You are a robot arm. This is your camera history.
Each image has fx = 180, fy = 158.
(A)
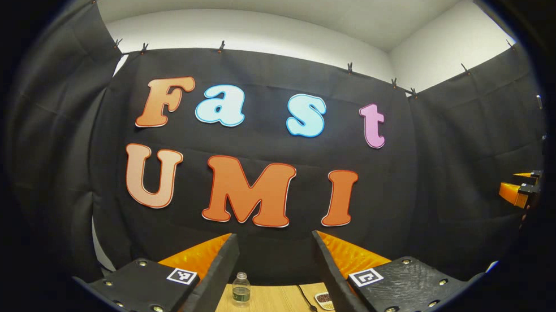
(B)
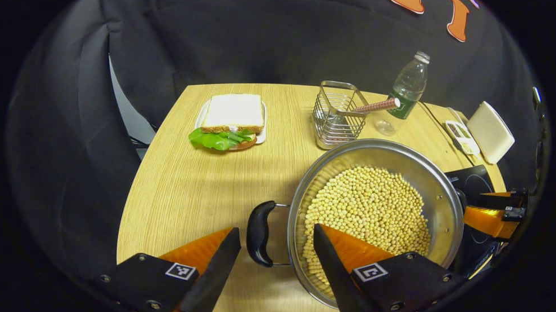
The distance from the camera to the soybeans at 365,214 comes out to 20.5 centimetres.
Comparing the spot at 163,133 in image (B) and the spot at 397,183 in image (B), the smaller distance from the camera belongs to the spot at 397,183 in image (B).
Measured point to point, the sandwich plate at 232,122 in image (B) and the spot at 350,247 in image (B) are 23.7 centimetres apart.
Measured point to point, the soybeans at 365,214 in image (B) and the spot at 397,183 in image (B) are 8.2 centimetres apart.
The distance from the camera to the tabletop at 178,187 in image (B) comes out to 23.6 centimetres.
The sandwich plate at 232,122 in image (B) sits 26.1 centimetres from the camera.
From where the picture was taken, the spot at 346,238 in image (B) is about 11.3 centimetres away.
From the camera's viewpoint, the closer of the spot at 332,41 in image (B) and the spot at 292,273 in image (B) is the spot at 292,273 in image (B).
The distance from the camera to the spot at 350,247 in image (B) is 9.9 centimetres.
